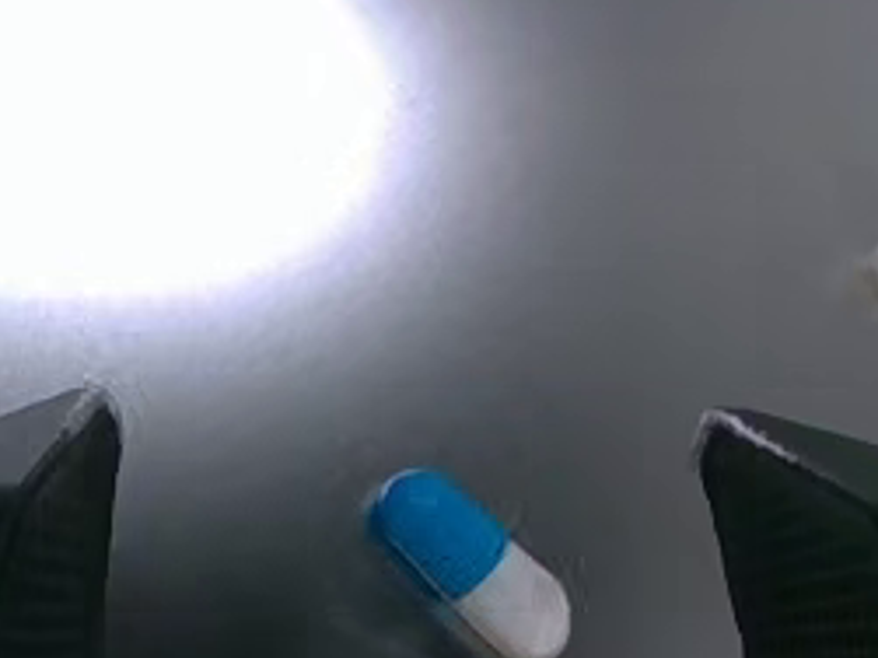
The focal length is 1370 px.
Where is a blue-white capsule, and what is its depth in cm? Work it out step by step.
Location: (428, 523)
Endpoints: (389, 482), (557, 650)
Apparent size = sqrt((557 - 389)^2 + (650 - 482)^2) = 238 px
Real size ≈ 2.1 cm
Distance = focal length * real size / apparent size = 1370 * 2.1 / 238 = 12.1 cm
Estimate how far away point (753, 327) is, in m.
0.14
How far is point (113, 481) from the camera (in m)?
0.11
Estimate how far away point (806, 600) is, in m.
0.08
